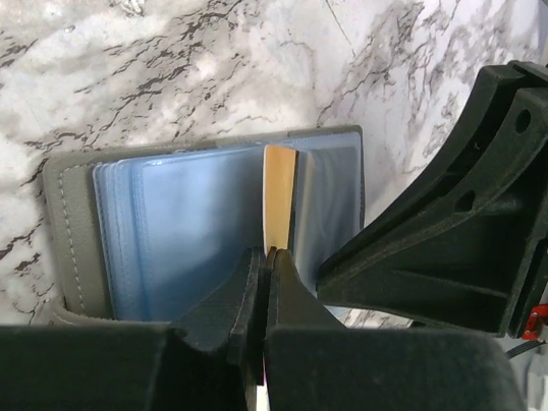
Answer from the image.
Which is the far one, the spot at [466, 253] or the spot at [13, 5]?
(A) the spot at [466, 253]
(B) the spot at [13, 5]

(A) the spot at [466, 253]

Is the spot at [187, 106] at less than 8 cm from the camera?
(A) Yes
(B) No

(B) No

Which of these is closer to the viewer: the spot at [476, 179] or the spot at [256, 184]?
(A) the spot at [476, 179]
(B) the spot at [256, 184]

(A) the spot at [476, 179]

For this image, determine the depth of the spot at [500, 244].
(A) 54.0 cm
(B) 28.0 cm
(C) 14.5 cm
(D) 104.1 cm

(C) 14.5 cm

